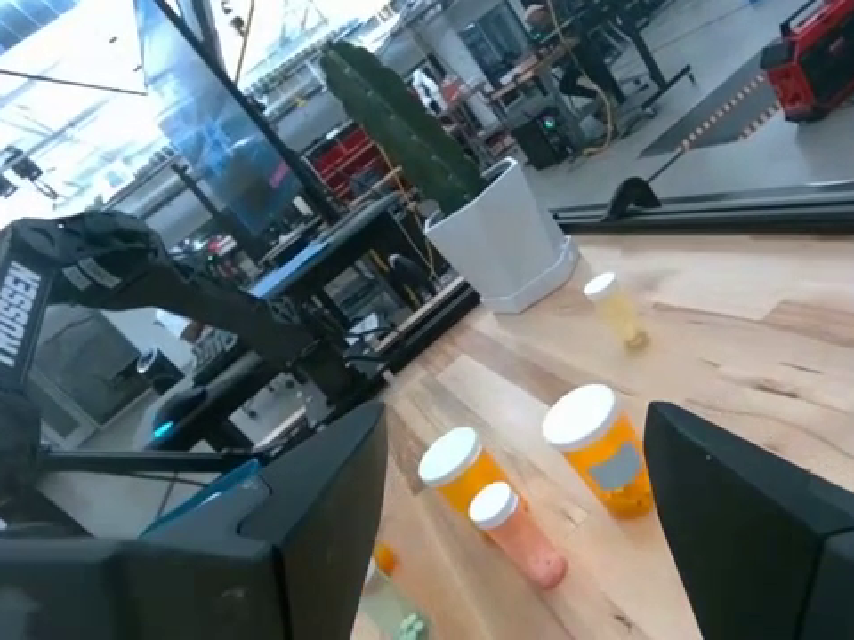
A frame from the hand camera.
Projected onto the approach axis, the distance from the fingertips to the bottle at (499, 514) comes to 6 in.
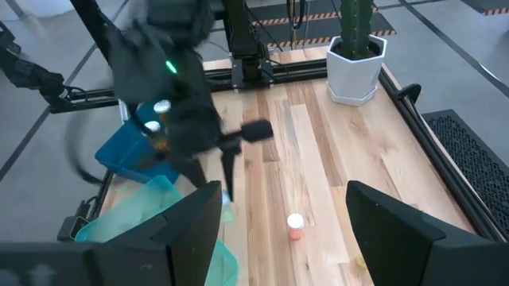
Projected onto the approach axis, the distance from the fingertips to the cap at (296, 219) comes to 11 in.
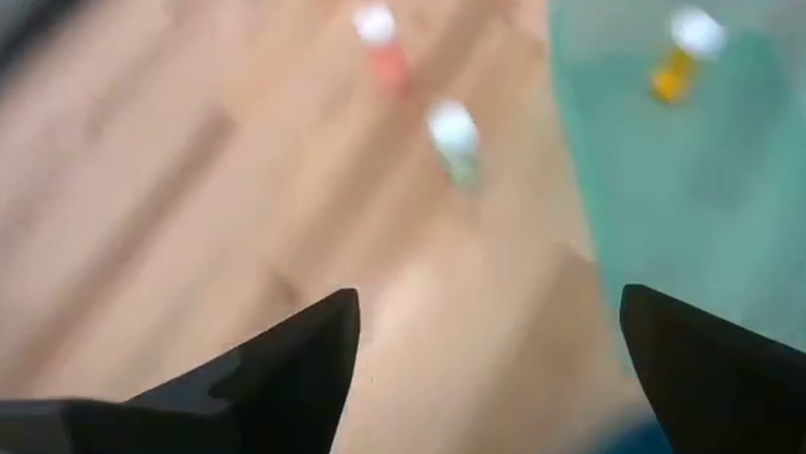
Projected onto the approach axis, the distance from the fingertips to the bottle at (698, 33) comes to 8 in.
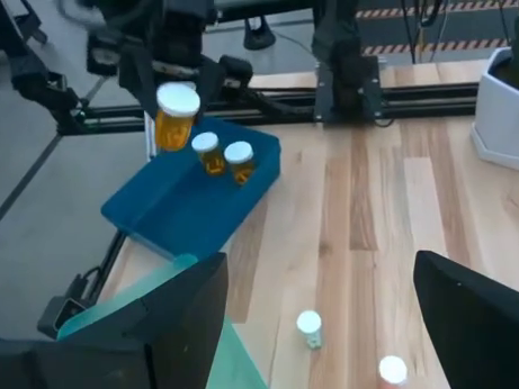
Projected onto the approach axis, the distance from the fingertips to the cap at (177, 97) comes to 12 in.
